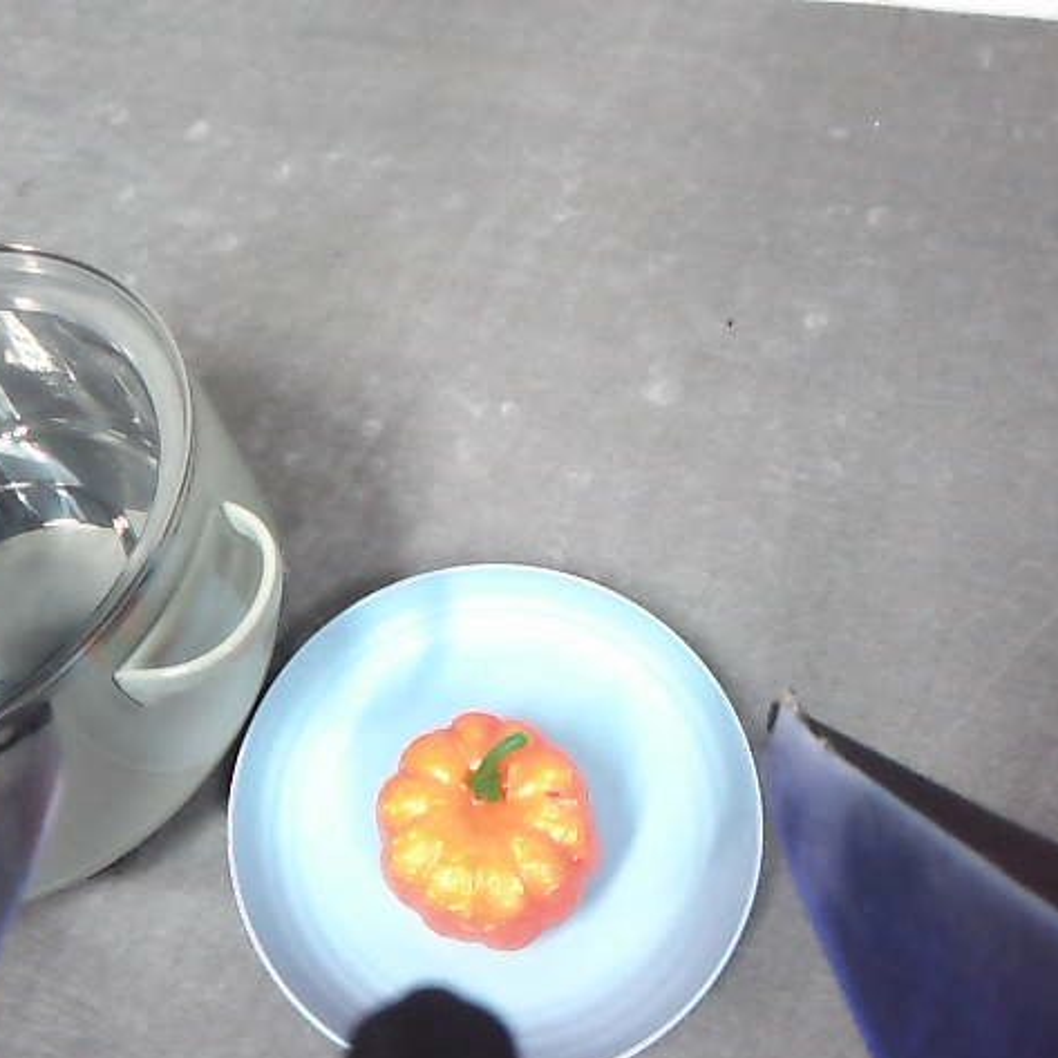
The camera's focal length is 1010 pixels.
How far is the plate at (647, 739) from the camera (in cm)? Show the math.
True size ≈ 19.9 cm
Edges: (234, 775), (760, 854)
Apparent size = √((760 − 234)² + (854 − 775)²) = 532 px
Depth = focal length × true size / apparent size = 1010 × 19.9 / 532 = 37.8 cm
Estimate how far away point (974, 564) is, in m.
0.427
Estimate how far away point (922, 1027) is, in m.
0.098
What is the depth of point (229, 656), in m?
0.322
